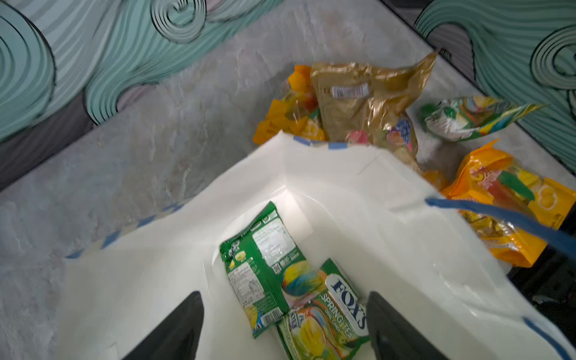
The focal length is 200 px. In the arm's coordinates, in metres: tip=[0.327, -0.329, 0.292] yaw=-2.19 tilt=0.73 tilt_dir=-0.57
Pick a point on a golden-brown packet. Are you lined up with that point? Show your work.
Golden-brown packet: pixel (364, 100)
Going straight down, the gripper lands at: (287, 260)
Offset right in the image: about 0.126 m
Offset up in the image: about 0.233 m
Image right, in the arm's axes = (cos(yaw), sin(yaw)) = (cos(-2.19), sin(-2.19)) = (-0.580, -0.814)
Image up, in the arm's axes = (-sin(yaw), cos(yaw)) = (0.814, -0.580)
Move = offset right * image right + offset up * image up = 0.126 * (-0.580, -0.814) + 0.233 * (0.814, -0.580) = (0.117, -0.238) m
Goal = tip + move = (0.327, -0.329) + (0.117, -0.238) = (0.444, -0.567) m
Distance to move = sqrt(0.117^2 + (-0.238)^2) = 0.265 m
Lined up (within 0.02 m)? 0.265 >= 0.02, so no
